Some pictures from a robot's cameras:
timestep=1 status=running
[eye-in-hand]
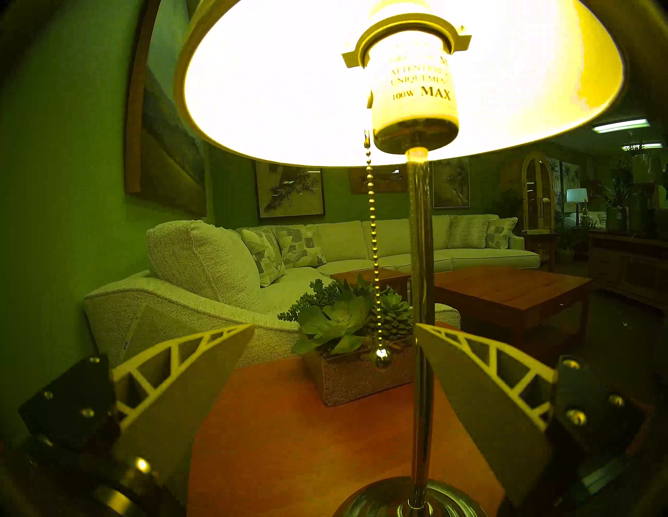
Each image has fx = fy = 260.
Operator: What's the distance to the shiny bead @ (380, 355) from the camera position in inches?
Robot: Looks like 5.8 inches.
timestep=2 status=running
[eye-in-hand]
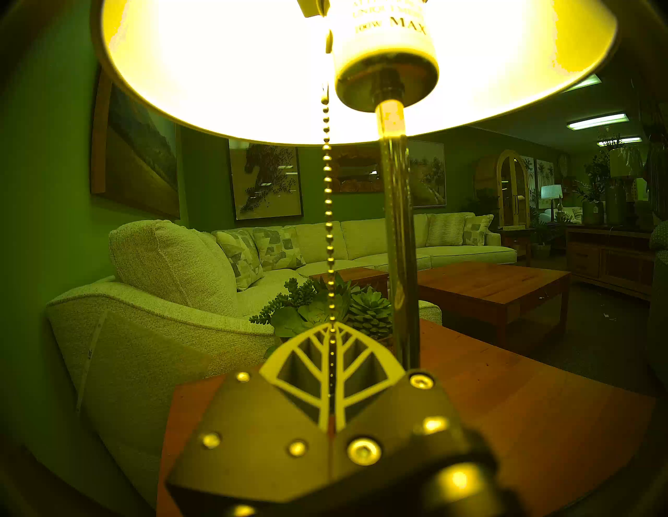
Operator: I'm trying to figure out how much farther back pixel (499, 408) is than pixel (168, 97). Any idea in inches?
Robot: 7.9 inches.
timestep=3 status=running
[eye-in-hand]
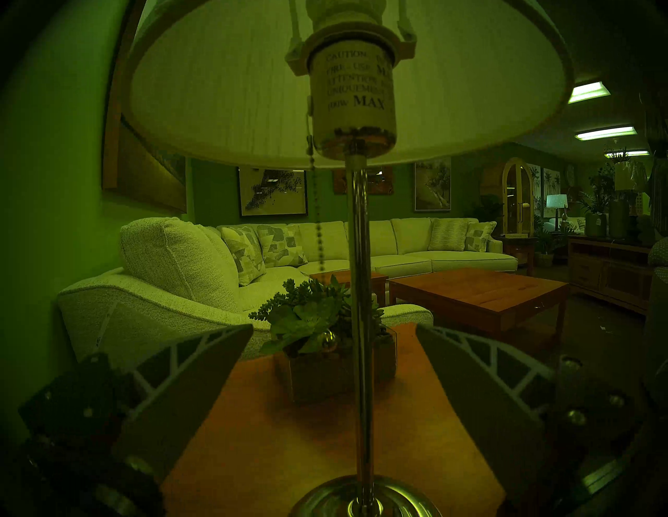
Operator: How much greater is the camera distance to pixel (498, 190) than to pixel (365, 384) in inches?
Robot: By about 136.8 inches.
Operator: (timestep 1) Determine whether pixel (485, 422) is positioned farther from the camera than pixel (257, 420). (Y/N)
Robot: N
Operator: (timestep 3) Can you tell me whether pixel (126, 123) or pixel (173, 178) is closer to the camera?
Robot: The closer one is pixel (126, 123).
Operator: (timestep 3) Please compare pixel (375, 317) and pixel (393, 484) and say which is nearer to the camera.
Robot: It looks like pixel (393, 484) is nearer.
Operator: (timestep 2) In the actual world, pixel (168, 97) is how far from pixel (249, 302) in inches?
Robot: Close to 52.7 inches.
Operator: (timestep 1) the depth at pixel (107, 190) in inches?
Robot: Close to 23.5 inches.
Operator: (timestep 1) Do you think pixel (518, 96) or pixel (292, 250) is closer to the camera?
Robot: Pixel (518, 96) is closest.
